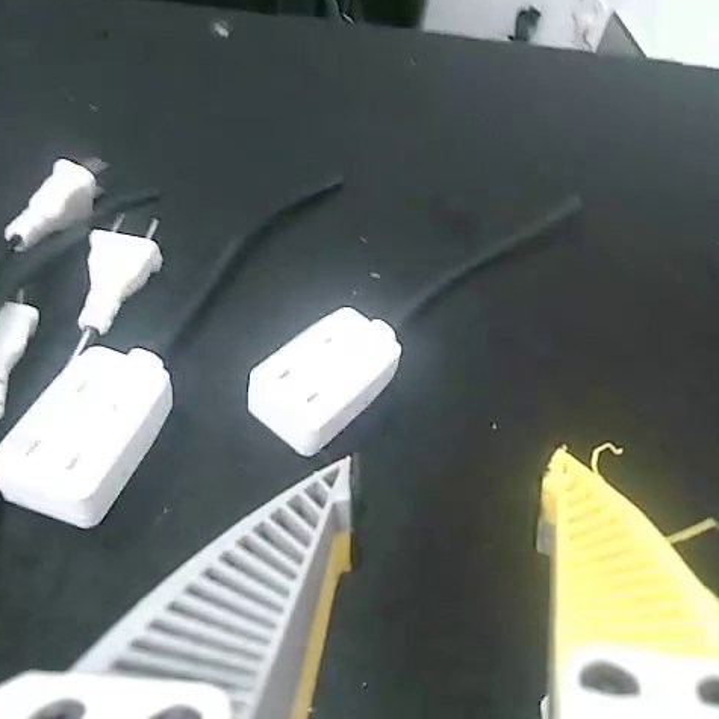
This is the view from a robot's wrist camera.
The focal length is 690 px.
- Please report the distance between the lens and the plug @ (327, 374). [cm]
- The depth is 22.2cm.
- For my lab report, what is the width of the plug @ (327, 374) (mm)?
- Probably around 33mm.
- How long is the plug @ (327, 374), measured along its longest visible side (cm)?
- About 5.4cm, I think.
